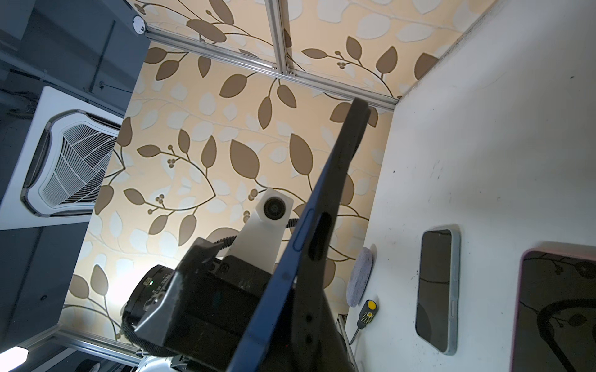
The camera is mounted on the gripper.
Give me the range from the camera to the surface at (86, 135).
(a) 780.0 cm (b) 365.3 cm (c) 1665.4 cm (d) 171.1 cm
d
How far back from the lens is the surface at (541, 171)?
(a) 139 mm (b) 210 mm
b
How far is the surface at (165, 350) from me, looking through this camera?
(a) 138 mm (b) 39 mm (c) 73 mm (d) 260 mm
a
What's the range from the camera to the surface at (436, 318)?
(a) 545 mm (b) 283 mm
b
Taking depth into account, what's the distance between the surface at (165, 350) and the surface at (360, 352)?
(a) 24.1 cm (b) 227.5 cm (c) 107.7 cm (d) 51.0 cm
d
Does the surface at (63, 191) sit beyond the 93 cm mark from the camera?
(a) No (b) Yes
b
